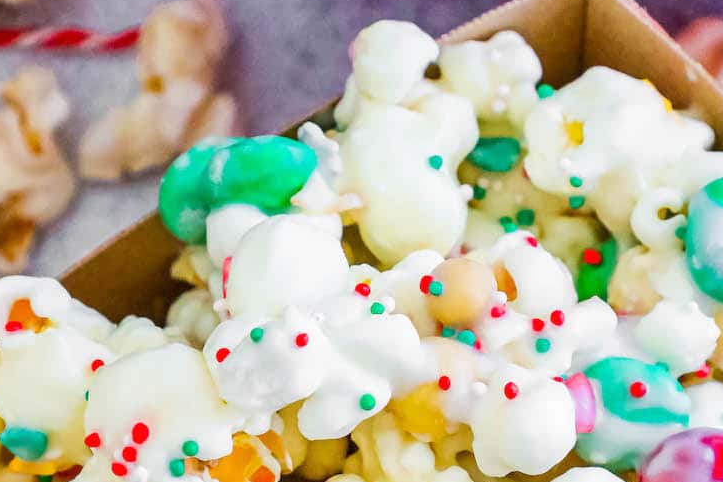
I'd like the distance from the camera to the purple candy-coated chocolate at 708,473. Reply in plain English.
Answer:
29.6 centimeters from the camera.
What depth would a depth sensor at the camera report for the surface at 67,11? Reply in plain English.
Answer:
38.2 centimeters.
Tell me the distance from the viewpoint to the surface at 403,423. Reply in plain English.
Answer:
Estimated at 30.4 centimeters.
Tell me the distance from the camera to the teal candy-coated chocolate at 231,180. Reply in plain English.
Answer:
Its depth is about 30.4 centimeters.
